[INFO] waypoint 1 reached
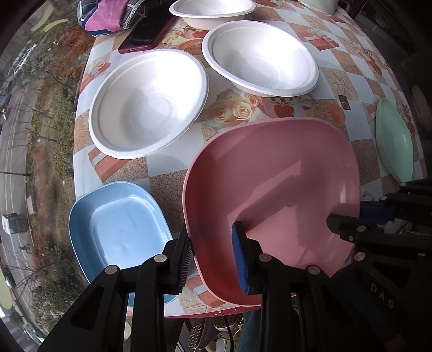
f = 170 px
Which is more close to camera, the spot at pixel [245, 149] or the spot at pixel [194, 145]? Closer: the spot at pixel [245, 149]
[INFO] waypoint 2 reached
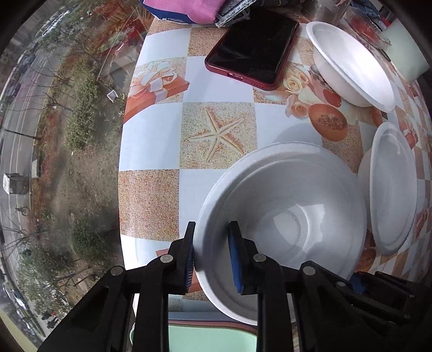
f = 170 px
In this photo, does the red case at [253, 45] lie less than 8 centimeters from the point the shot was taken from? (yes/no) no
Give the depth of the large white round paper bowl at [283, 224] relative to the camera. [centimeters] About 11.9 centimeters.
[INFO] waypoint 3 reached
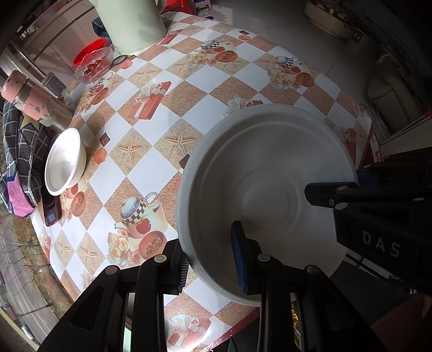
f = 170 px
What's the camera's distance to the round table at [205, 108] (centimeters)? Estimated at 25.7 centimeters.
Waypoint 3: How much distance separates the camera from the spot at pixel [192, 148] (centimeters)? 24.6 centimeters, roughly.
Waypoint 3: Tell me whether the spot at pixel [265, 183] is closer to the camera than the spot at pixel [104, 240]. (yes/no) yes
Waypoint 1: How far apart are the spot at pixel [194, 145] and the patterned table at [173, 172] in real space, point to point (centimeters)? Somewhere around 4.0 centimeters.
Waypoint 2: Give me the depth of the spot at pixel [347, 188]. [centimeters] I'd say 8.7 centimeters.
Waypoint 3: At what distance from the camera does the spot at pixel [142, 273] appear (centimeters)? It's roughly 6.3 centimeters from the lens.
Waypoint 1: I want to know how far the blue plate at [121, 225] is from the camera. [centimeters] Close to 19.3 centimeters.
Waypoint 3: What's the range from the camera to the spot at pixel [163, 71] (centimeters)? Its depth is about 28.1 centimeters.
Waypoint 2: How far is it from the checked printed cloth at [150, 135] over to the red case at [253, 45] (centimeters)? 13.7 centimeters
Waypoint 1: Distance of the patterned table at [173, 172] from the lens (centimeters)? It's 19.2 centimeters away.
